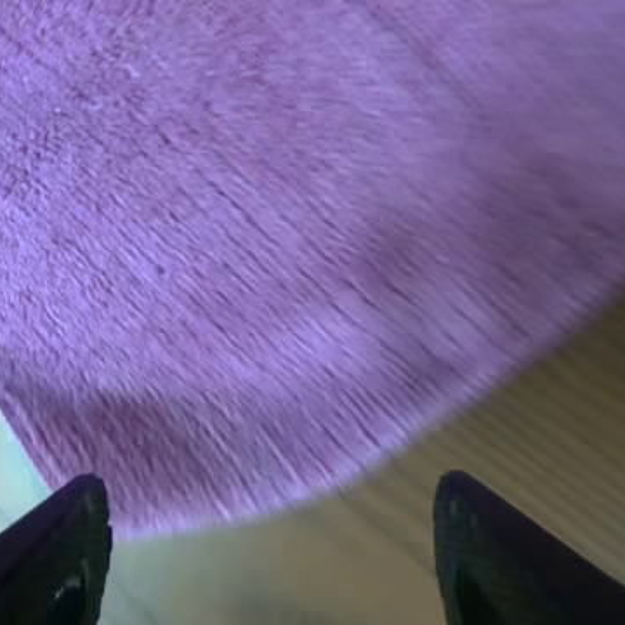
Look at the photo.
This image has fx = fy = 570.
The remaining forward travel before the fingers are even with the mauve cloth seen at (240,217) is 8.9 cm.
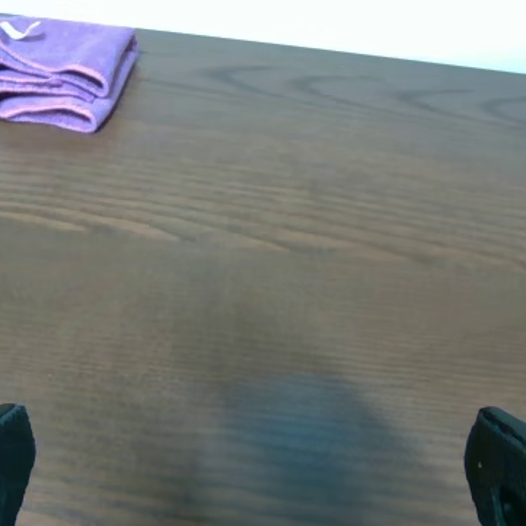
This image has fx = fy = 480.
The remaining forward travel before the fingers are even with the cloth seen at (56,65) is 34.7 cm.
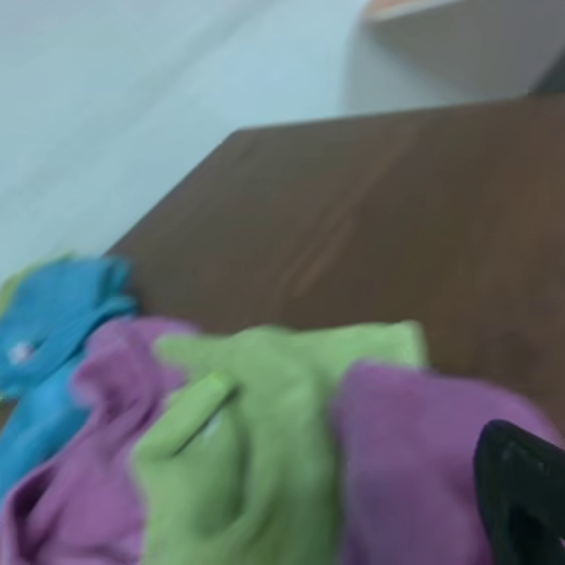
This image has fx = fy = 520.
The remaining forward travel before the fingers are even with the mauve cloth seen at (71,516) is 15.5 cm.
